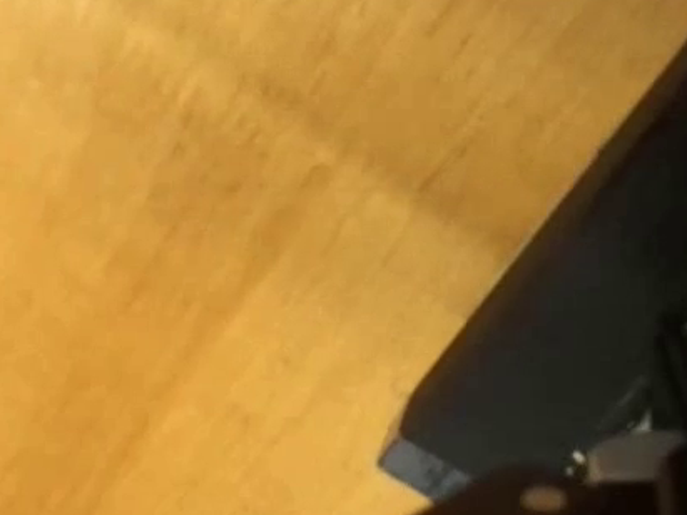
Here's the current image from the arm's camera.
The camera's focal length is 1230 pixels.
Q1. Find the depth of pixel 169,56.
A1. 229 millimetres from the camera.

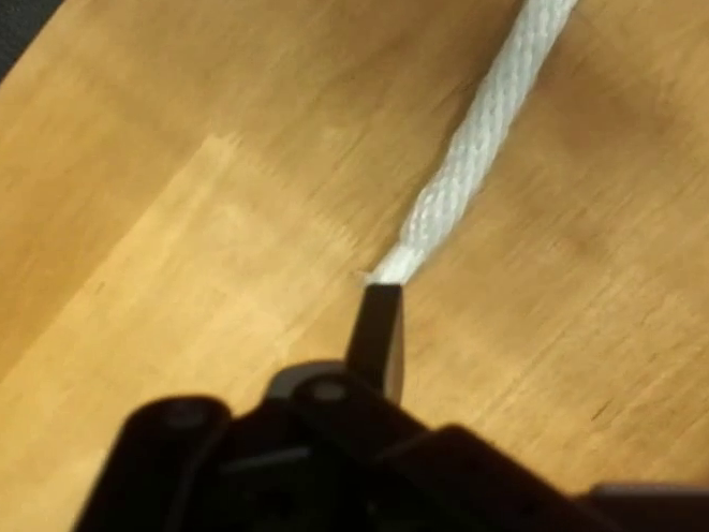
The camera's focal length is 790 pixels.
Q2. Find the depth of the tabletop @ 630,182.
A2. 292 millimetres from the camera.

